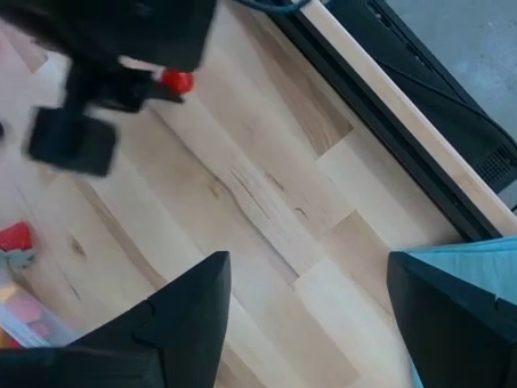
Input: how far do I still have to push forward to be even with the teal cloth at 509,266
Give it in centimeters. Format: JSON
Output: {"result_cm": 15.1}
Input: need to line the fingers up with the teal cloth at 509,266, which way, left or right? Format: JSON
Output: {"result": "right"}
